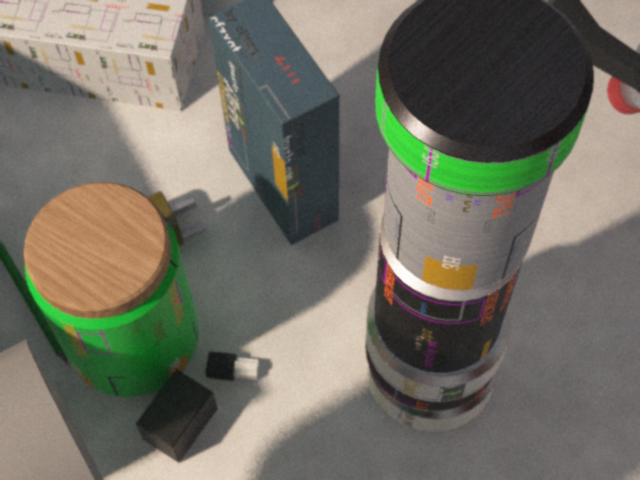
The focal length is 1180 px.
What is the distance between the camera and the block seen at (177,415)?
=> 0.739 m
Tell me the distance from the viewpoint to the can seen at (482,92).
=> 0.456 m
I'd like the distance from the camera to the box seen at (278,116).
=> 0.691 m
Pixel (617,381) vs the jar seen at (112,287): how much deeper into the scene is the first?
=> 0.120 m
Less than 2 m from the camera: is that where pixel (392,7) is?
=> yep
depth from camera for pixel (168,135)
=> 0.873 m
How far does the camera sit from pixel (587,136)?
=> 0.868 m
